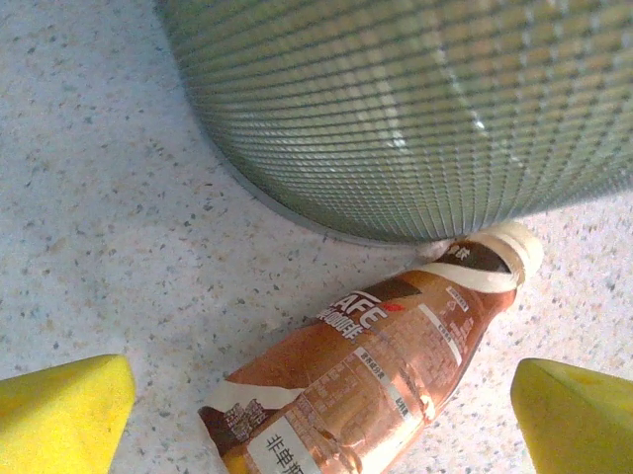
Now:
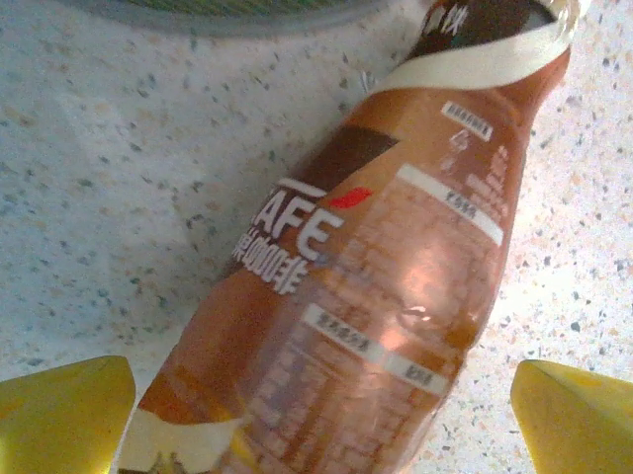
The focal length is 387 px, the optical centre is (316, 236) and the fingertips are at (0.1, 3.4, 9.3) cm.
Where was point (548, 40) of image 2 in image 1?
[505, 281]
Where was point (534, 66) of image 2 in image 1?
[496, 290]
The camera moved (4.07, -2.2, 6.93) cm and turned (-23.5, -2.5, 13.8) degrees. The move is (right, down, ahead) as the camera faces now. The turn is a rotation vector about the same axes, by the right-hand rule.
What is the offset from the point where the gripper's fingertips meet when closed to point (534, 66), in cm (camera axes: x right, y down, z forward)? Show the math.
Match in image 1: (496, 290)
Lens distortion: too large to triangulate
Depth by eye ≈ 7.9 cm
Right of the camera = (x − centre x) × depth ÷ focal length = (534 − 316) × 7.9 ÷ 387 = 4.5 cm
Down from the camera = (y − centre y) × depth ÷ focal length = (66 − 236) × 7.9 ÷ 387 = -3.5 cm
From the fingertips = (right, down, depth) − fingertips = (4.5, -3.5, 7.9) − (0.1, 3.4, 9.3) = (4.4, -6.9, -1.4) cm
Is that point where the fingertips would close? no
